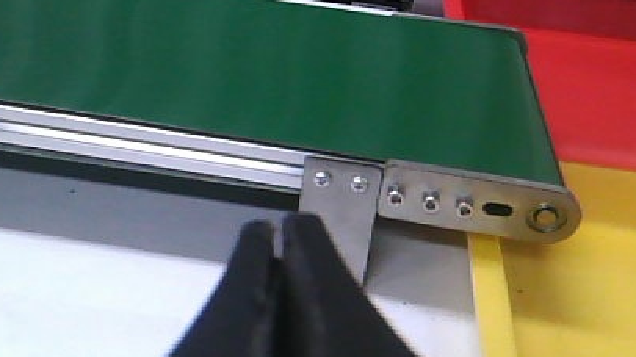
Would the left arm have the shorter reach to the yellow tray seen at (632, 332), if arms stood at the photo's left and right edges?
Answer: no
If the photo were rotated a quarter turn counterclockwise, would the yellow tray seen at (632, 332) end up nearer the bottom or top?
Answer: top
